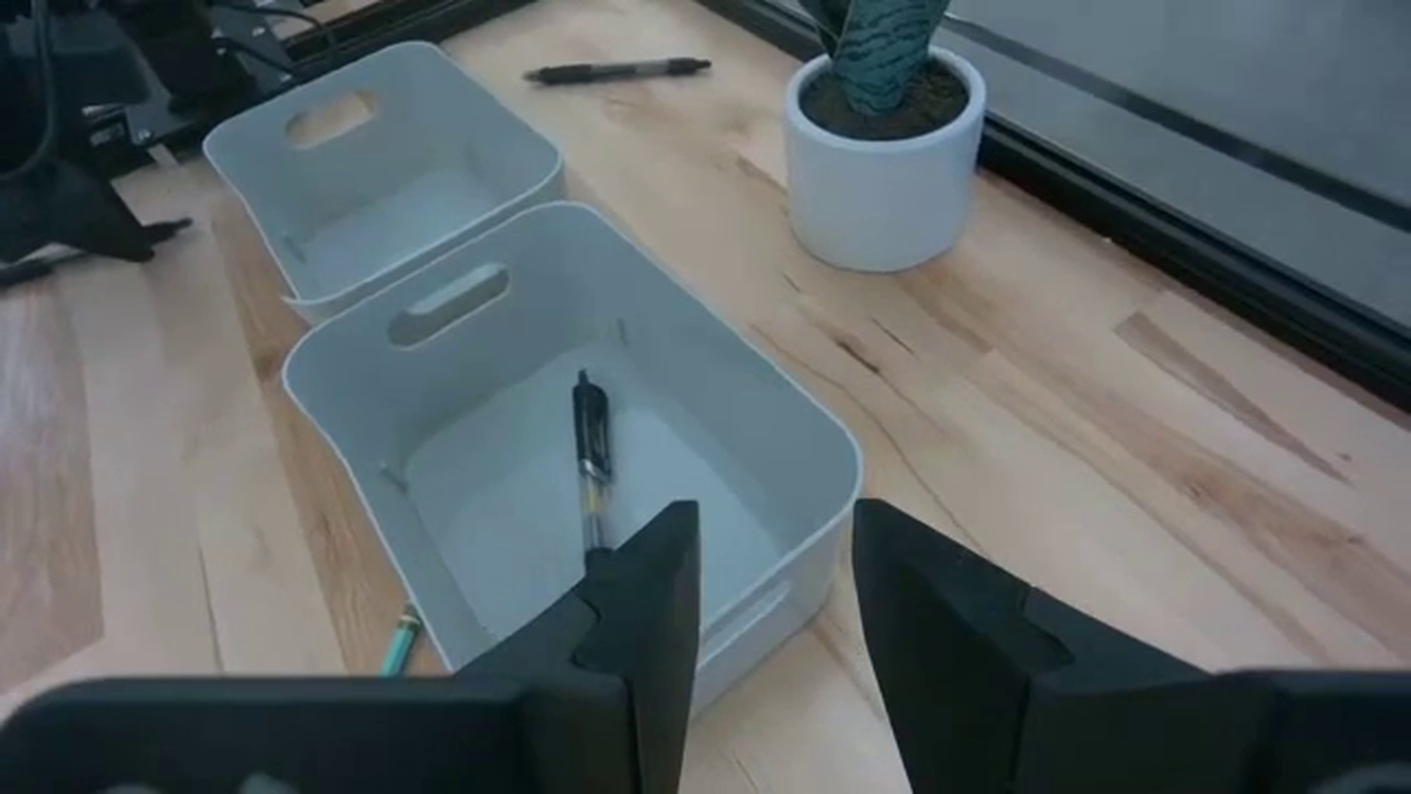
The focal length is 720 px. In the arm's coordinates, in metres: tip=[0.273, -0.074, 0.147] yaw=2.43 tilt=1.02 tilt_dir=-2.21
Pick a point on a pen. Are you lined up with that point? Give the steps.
Pen: at (589, 398)
Going straight down, the gripper lands at: (793, 755)
Gap right in the image: about -0.083 m
Gap up in the image: about 0.149 m
Image right, in the arm's axes = (cos(yaw), sin(yaw)) = (cos(2.43), sin(2.43)) = (-0.757, 0.653)
Image up, in the arm's axes = (-sin(yaw), cos(yaw)) = (-0.653, -0.757)
Move = gap right * image right + gap up * image up = -0.083 * (-0.757, 0.653) + 0.149 * (-0.653, -0.757) = (-0.034, -0.167) m
Goal = tip + move = (0.273, -0.074) + (-0.034, -0.167) = (0.239, -0.241) m
Length of the move = sqrt((-0.034)^2 + (-0.167)^2) = 0.170 m
Lined up (within 0.02 m)? 0.170 >= 0.02, so no
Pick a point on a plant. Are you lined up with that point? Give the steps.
Plant: at (869, 73)
Going straight down, the gripper lands at: (793, 755)
Gap right in the image: about 0.052 m
Gap up in the image: about 0.249 m
Image right, in the arm's axes = (cos(yaw), sin(yaw)) = (cos(2.43), sin(2.43)) = (-0.757, 0.653)
Image up, in the arm's axes = (-sin(yaw), cos(yaw)) = (-0.653, -0.757)
Move = gap right * image right + gap up * image up = 0.052 * (-0.757, 0.653) + 0.249 * (-0.653, -0.757) = (-0.202, -0.155) m
Goal = tip + move = (0.273, -0.074) + (-0.202, -0.155) = (0.071, -0.229) m
Length of the move = sqrt((-0.202)^2 + (-0.155)^2) = 0.255 m
Lined up (within 0.02 m)? 0.255 >= 0.02, so no
